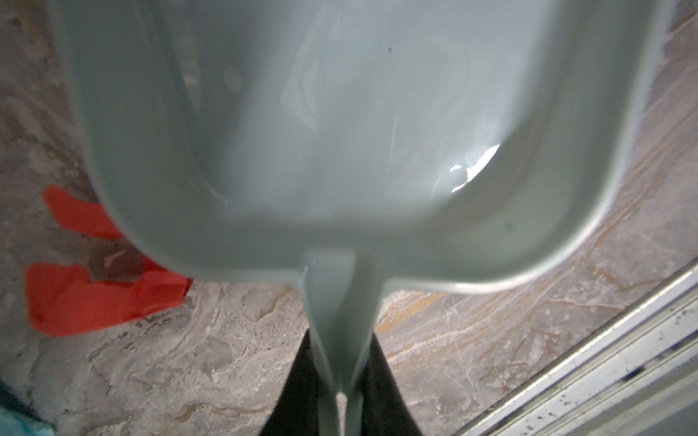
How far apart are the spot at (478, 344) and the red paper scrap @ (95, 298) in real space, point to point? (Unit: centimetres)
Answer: 18.9 cm
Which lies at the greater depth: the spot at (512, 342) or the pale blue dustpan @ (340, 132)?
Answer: the spot at (512, 342)
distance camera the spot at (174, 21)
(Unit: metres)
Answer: 0.083 m
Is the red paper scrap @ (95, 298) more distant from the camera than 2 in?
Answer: yes
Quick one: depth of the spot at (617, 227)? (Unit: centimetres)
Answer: 11.4 cm
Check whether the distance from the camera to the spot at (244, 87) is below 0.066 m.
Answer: no
